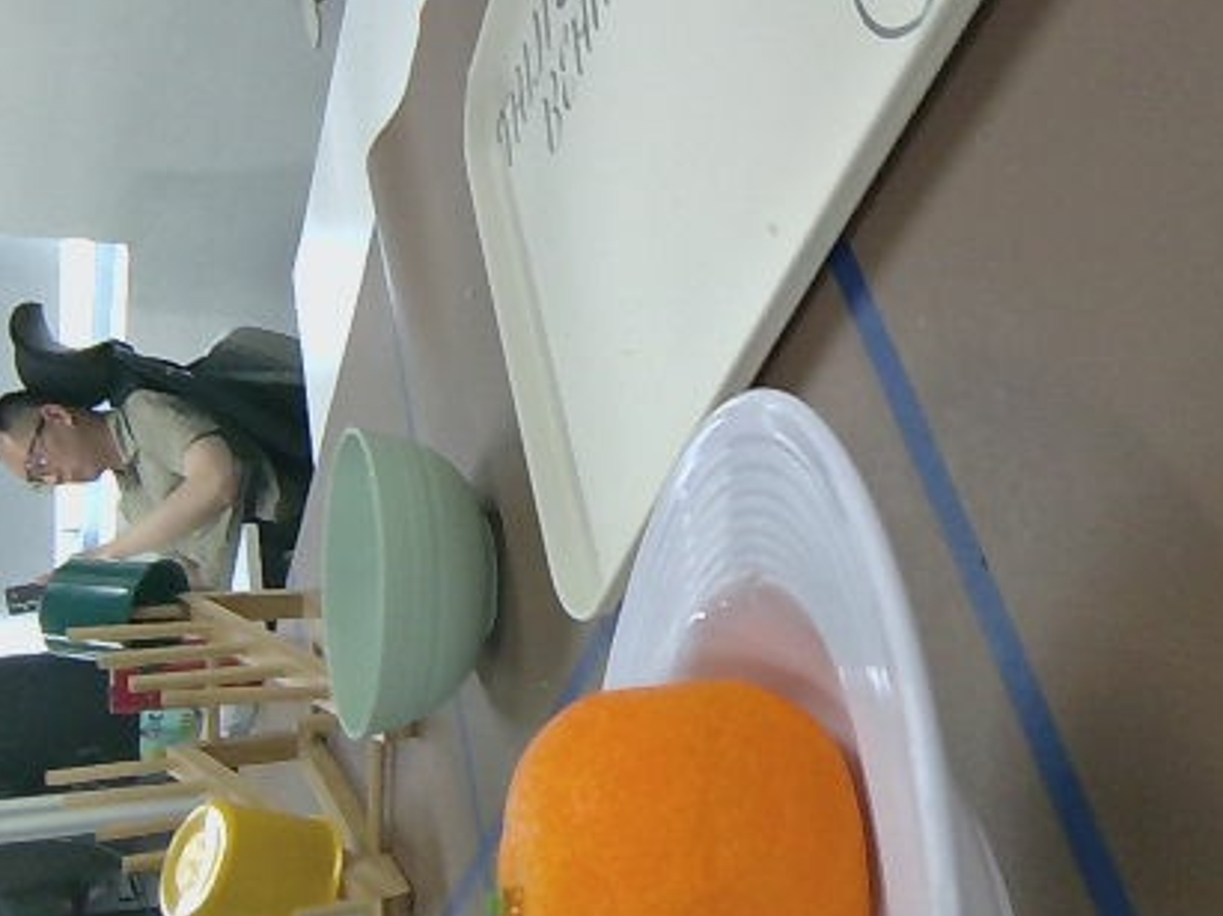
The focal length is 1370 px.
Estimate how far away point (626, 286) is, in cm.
46.1
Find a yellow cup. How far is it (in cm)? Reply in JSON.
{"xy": [245, 869], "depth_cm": 71.1}
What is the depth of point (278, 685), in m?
0.808
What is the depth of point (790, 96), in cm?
36.1
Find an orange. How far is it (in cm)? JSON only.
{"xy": [685, 843], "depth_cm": 18.6}
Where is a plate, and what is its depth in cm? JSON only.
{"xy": [766, 581], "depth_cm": 23.1}
